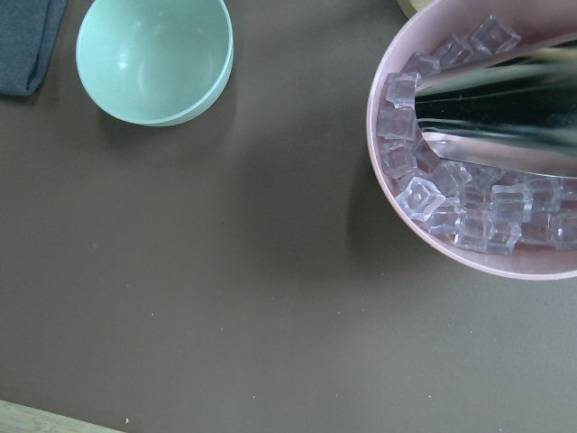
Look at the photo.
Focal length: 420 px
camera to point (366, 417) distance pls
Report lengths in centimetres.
34.5
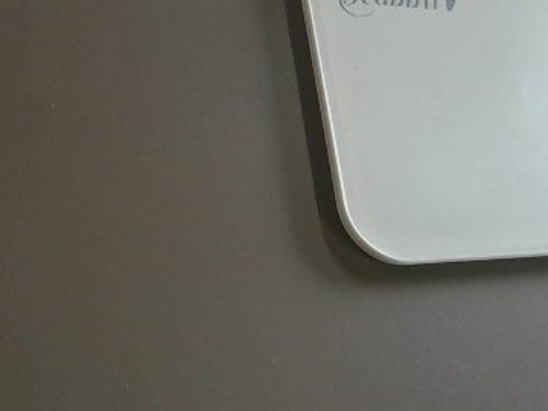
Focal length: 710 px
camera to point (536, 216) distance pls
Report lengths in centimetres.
42.8
